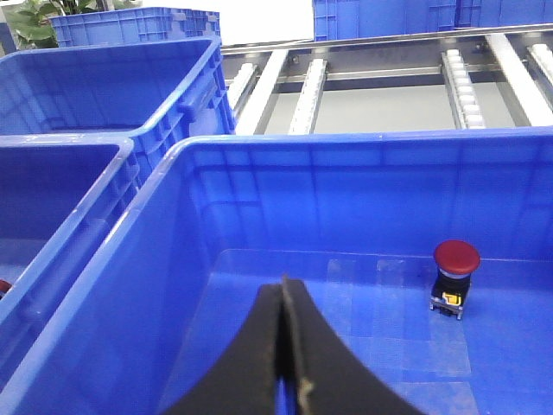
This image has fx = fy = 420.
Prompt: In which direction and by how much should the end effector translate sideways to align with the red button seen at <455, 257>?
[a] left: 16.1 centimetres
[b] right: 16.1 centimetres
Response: b

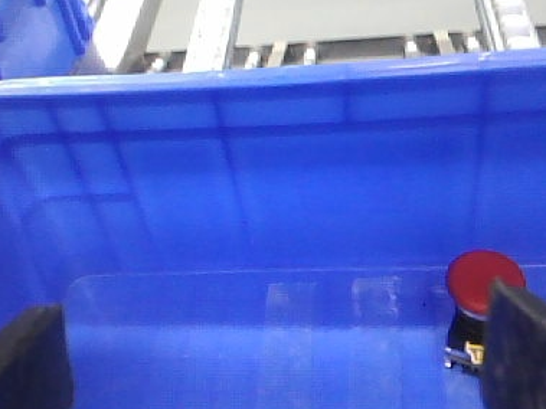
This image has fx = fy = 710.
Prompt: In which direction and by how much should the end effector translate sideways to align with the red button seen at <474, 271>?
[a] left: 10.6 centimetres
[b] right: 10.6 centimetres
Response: b

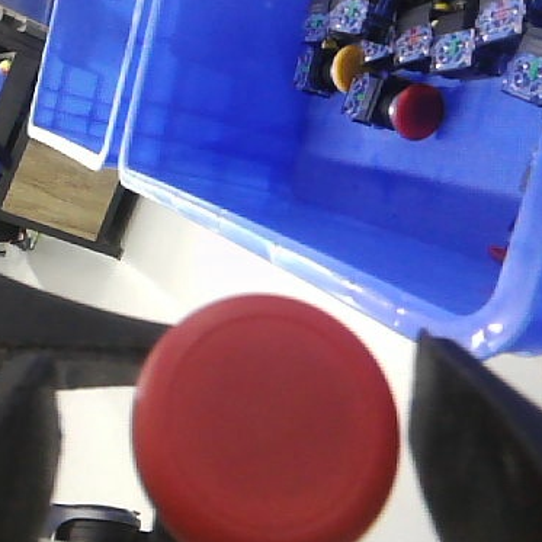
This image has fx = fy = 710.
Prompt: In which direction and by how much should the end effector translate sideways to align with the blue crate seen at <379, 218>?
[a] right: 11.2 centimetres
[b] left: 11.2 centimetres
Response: a

